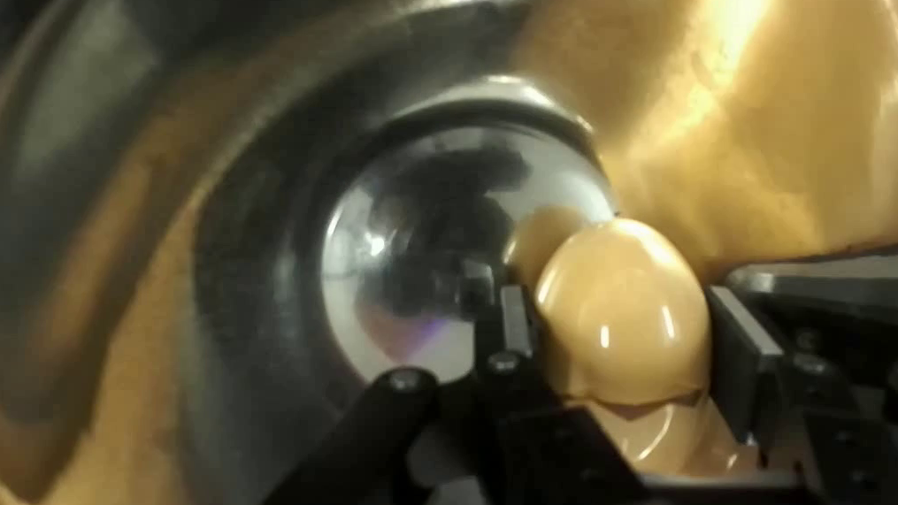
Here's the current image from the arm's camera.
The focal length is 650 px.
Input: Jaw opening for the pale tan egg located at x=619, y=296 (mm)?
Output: Approximately 37mm.
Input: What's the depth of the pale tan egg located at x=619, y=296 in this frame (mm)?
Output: Approximately 149mm.
